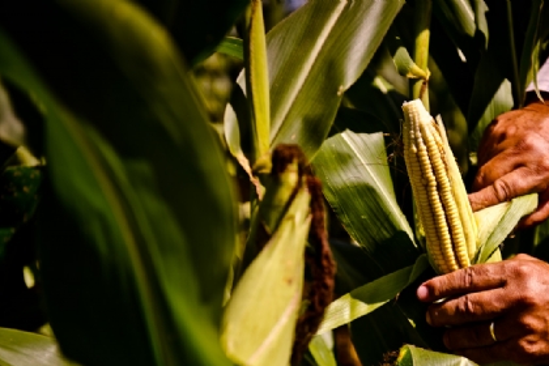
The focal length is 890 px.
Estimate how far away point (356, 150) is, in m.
0.84
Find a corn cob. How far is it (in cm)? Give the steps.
Pixel: (438, 191)
Endpoints: (413, 101), (458, 268)
Size in pixels = sqrt((458 - 413)^2 + (268 - 101)^2) = 173 px
Actual size: about 14.3 cm
Depth = focal length * actual size / size in pixels = 890 * 14.3 / 173 = 73.6 cm
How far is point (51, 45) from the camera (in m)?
0.45
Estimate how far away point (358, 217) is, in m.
0.82
